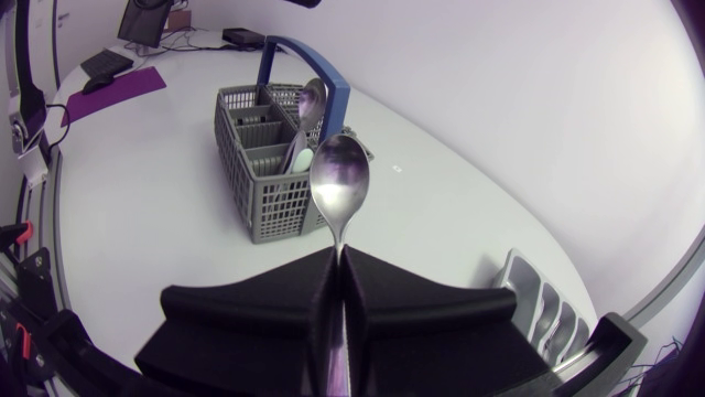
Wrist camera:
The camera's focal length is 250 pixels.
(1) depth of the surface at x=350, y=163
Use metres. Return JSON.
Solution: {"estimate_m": 0.11}
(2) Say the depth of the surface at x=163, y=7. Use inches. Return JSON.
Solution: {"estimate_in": 21}
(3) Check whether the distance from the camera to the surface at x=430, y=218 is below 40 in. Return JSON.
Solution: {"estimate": true}
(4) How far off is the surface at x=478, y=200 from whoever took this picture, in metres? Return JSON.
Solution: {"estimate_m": 0.53}
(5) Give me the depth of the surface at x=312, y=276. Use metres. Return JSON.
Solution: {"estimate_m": 0.06}
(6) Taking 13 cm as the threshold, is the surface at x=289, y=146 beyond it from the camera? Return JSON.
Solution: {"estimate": true}
